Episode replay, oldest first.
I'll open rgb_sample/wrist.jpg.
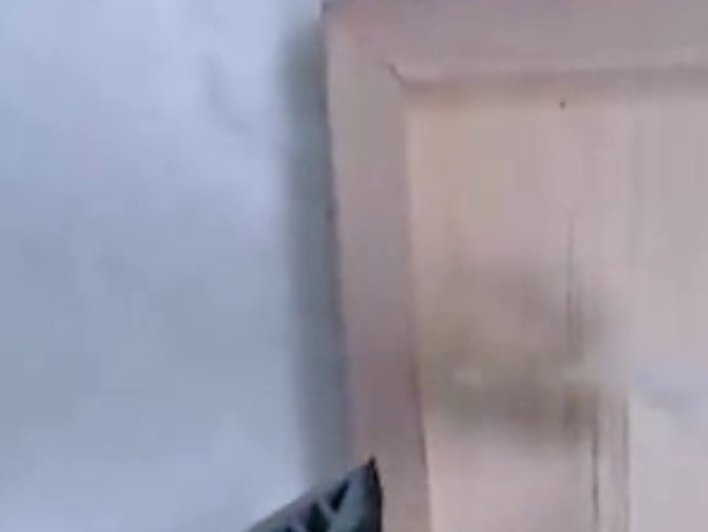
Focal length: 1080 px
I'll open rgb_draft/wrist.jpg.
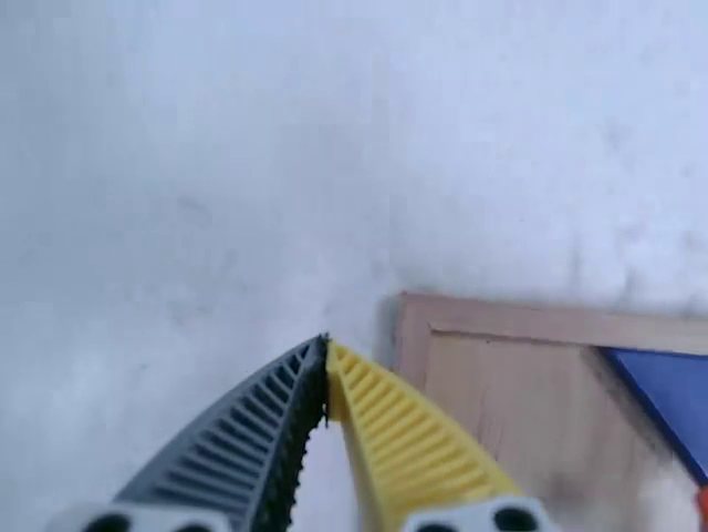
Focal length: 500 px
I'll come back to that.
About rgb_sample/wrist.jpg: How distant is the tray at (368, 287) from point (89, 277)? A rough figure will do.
about 33 millimetres
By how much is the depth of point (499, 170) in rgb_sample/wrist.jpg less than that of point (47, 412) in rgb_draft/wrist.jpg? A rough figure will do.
21 millimetres
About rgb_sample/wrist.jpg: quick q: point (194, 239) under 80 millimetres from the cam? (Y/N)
N
